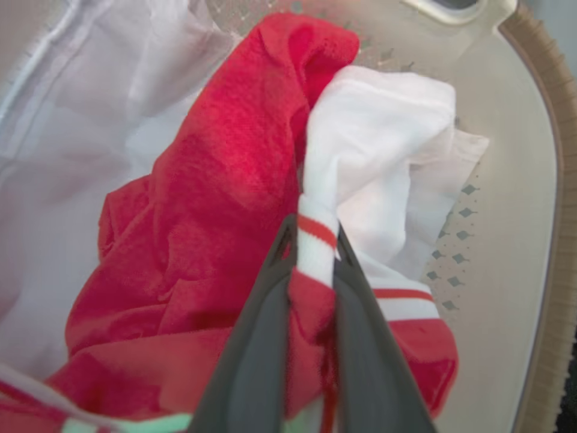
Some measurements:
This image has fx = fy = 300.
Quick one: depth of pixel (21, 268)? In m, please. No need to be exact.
0.13
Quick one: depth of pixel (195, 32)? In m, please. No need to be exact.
0.14
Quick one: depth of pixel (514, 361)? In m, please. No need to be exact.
0.11
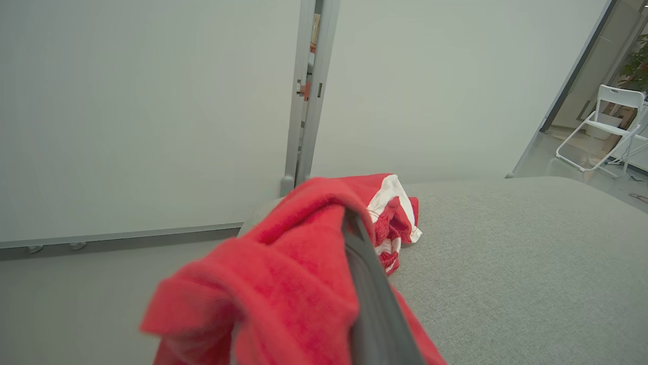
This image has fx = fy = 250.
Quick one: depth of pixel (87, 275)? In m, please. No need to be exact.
0.60
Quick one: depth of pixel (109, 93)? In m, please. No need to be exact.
0.49
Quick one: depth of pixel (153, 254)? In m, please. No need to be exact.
0.69
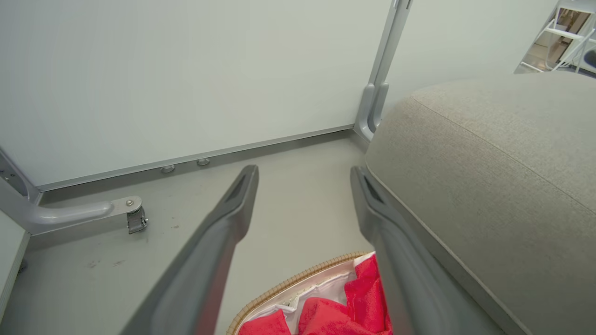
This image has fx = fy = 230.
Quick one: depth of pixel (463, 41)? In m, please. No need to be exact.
0.84
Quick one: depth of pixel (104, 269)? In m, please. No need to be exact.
0.47
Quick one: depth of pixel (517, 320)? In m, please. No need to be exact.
0.36
